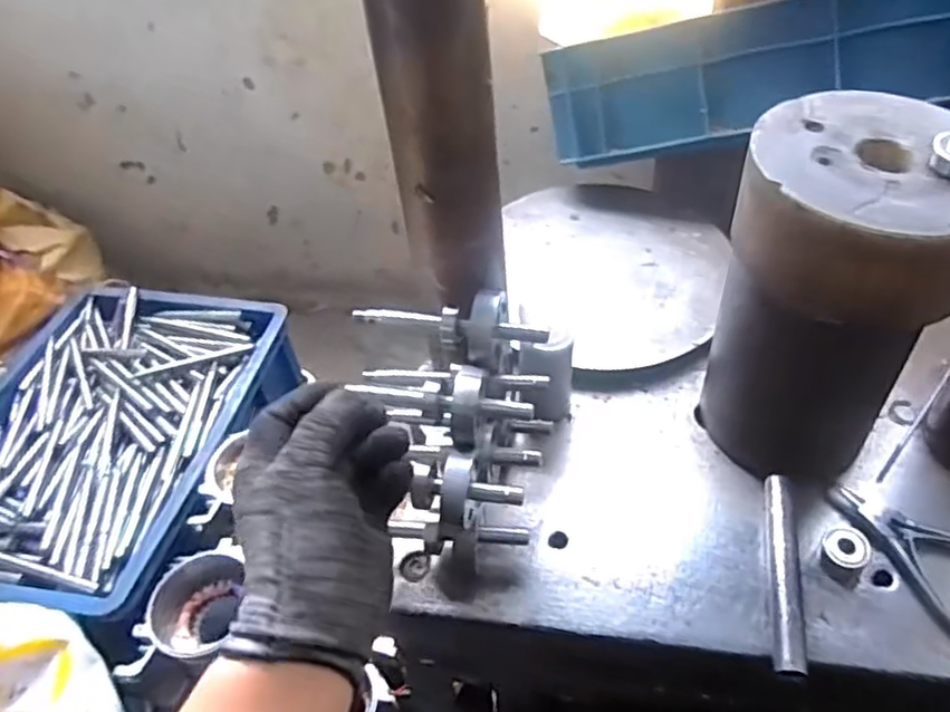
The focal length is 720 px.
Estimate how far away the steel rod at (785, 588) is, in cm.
48.7
